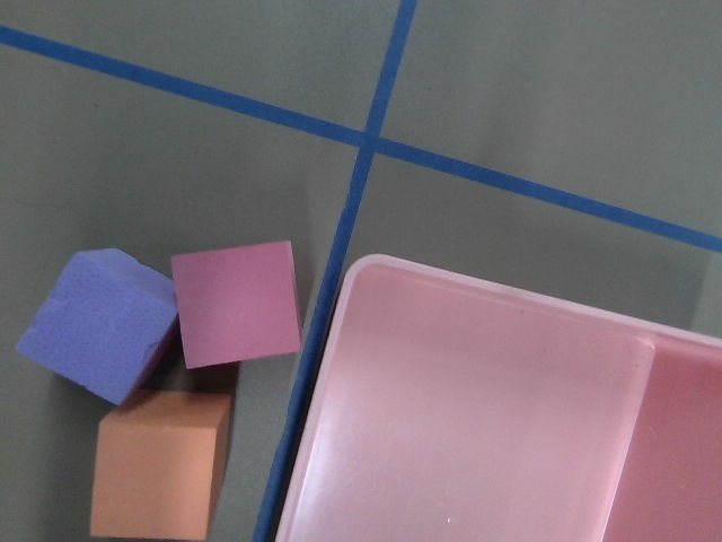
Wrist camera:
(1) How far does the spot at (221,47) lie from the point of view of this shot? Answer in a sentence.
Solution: The range from the camera to the spot at (221,47) is 31.3 cm.
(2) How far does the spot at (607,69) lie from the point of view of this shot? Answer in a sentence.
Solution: The range from the camera to the spot at (607,69) is 34.1 cm.
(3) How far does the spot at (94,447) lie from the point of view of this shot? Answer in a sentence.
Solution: The range from the camera to the spot at (94,447) is 31.9 cm.
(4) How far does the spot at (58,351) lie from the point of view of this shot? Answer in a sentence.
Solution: The range from the camera to the spot at (58,351) is 25.7 cm.
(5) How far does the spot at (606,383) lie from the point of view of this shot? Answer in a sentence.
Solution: The range from the camera to the spot at (606,383) is 35.3 cm.
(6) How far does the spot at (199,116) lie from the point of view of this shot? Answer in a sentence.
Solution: The range from the camera to the spot at (199,116) is 31.4 cm.
